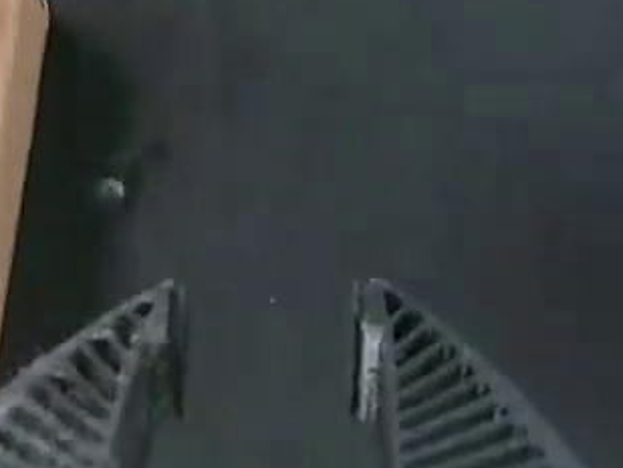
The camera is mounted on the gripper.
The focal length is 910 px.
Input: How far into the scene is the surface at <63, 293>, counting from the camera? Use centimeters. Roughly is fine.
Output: About 26 cm
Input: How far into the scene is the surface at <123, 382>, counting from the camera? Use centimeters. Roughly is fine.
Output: About 11 cm
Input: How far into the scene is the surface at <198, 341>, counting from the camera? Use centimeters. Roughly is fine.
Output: About 26 cm
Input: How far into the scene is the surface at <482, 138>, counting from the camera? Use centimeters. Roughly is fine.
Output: About 28 cm
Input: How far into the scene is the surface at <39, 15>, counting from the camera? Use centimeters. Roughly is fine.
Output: About 25 cm
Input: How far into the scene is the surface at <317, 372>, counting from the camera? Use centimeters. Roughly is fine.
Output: About 26 cm
